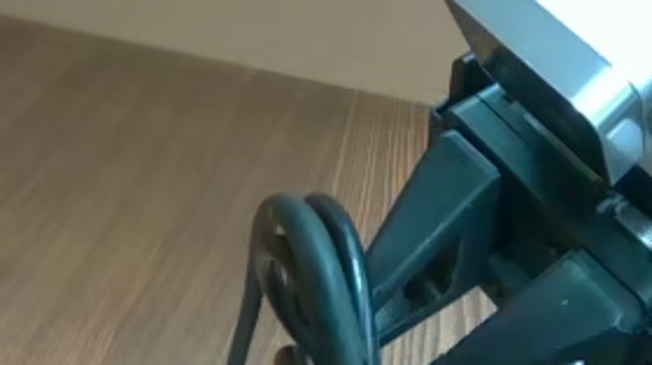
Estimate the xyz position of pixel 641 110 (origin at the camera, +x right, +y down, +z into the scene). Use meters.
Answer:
(0.059, -0.013, 0.136)

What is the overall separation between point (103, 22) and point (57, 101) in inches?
6.05

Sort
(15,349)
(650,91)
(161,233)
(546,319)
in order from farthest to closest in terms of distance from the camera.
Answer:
(161,233) → (15,349) → (546,319) → (650,91)

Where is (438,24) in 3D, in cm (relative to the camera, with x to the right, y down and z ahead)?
(12.4, -17.3, 81.0)

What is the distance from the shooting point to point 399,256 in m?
0.18

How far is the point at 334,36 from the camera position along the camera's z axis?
83.9 cm

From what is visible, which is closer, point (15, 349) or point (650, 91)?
point (650, 91)

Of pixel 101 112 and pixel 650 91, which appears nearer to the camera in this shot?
pixel 650 91

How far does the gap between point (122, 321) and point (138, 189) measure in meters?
0.16

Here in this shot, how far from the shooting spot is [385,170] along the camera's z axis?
75.0 centimetres

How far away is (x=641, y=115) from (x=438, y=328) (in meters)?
0.47

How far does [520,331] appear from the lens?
0.17 metres

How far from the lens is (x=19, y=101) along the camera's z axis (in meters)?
0.76

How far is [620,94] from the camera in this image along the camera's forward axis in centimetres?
13.2

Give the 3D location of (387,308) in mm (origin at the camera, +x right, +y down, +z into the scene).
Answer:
(16, 31, 191)

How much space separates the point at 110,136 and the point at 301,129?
0.19 metres

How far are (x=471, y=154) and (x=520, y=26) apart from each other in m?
0.05

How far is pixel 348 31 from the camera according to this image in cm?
83.4

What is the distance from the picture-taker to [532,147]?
0.18 meters

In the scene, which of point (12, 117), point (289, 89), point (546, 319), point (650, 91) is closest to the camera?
point (650, 91)

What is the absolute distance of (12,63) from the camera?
81.6cm

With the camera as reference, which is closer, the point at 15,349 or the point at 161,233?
the point at 15,349

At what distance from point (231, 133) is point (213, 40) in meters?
0.16
